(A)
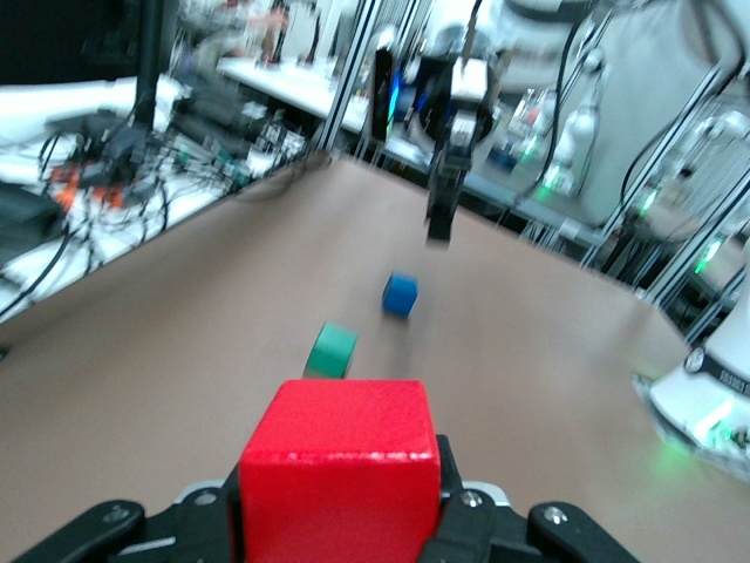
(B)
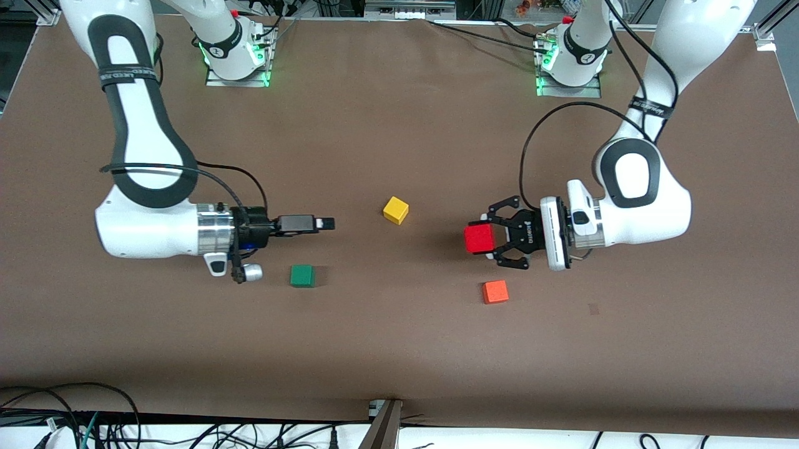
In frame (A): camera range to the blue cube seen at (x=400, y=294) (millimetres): 791
